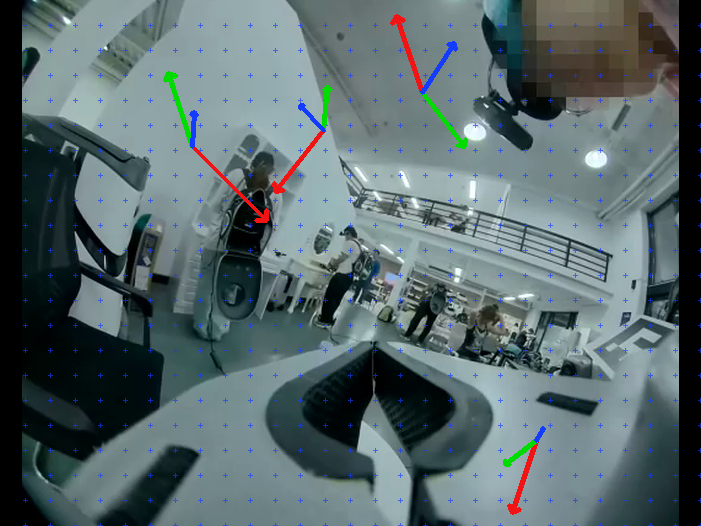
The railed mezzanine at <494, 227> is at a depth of 13.2 ft.
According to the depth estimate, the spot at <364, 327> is 11.1 ft from the camera.
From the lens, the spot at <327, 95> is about 15.2 ft away.
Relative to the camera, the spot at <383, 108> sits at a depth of 14.8 ft.
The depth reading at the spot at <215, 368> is 3.5 ft.
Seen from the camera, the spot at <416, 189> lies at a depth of 23.9 ft.
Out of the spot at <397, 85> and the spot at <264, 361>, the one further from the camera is the spot at <397, 85>.
